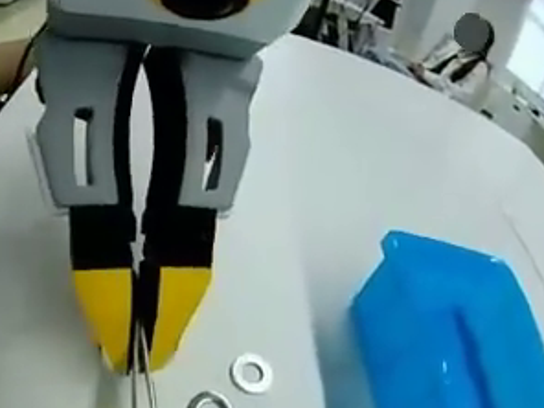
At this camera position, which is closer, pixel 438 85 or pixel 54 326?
pixel 54 326

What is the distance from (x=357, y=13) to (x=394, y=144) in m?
1.97

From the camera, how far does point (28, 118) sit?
25.6cm

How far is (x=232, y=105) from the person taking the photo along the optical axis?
0.14 metres

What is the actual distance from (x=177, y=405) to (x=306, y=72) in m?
0.50

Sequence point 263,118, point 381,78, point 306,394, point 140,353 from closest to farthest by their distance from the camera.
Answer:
point 140,353 → point 306,394 → point 263,118 → point 381,78

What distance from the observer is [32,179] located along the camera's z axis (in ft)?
0.68

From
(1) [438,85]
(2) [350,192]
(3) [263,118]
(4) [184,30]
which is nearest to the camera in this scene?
(4) [184,30]

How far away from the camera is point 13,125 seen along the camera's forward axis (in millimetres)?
243

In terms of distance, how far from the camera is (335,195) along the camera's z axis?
30.6cm

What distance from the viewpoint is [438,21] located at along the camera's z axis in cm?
381.9

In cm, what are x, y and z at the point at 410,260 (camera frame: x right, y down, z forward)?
(7.9, 2.7, 20.8)

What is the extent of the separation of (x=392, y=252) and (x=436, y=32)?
459.1cm

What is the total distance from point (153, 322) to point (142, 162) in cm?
14.8

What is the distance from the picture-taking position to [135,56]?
0.13 m

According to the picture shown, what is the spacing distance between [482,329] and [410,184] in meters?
0.18

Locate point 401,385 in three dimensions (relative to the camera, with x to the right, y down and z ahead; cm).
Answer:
(6.5, 7.8, 16.0)

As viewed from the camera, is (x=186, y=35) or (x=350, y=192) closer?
(x=186, y=35)

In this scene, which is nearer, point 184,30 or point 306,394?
point 184,30

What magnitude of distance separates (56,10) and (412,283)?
0.17 meters

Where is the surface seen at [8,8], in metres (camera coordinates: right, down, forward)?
(-2.387, -2.143, 2.908)

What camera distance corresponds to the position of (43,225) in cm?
18.3

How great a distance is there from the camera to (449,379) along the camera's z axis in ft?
0.68
